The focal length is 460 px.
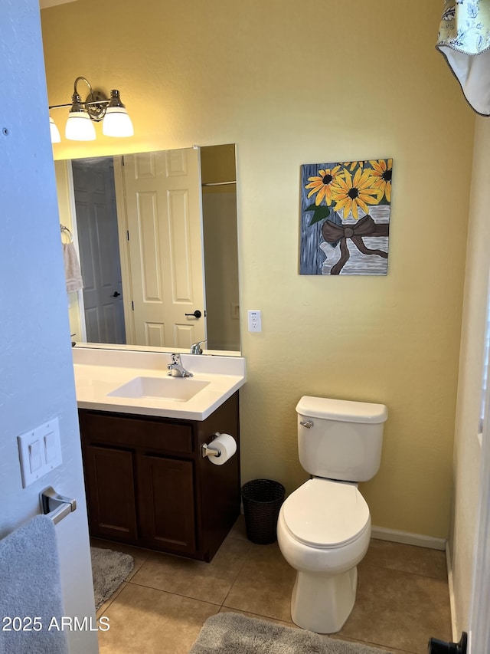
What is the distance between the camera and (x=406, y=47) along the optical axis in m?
2.02

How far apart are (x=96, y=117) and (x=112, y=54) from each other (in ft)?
1.09

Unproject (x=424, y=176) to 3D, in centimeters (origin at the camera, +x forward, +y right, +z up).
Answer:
(209, 82, 69)

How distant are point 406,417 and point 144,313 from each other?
5.04 ft

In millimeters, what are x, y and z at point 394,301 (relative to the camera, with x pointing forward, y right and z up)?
(2225, 728, 123)

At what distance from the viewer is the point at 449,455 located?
2270 millimetres

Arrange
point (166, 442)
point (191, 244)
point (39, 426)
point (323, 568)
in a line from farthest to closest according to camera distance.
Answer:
point (191, 244) → point (166, 442) → point (323, 568) → point (39, 426)

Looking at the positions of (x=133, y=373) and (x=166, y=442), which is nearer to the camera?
(x=166, y=442)

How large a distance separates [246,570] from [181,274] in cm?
156

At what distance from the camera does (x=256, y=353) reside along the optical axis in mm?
2508

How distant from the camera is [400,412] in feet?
7.59

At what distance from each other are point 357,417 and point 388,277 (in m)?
0.69

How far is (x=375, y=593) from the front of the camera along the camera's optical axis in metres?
2.10

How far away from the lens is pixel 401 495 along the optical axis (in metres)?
2.39

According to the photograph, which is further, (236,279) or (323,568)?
(236,279)

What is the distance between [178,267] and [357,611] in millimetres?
1877

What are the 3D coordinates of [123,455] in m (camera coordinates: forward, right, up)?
(2.21, -0.59, -0.62)

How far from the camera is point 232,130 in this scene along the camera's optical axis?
2.33 metres

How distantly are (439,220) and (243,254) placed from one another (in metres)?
0.96

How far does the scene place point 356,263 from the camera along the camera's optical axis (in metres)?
2.25

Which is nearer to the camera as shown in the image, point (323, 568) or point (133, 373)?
point (323, 568)

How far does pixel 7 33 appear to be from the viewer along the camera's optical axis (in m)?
0.87

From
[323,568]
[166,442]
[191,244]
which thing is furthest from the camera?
[191,244]
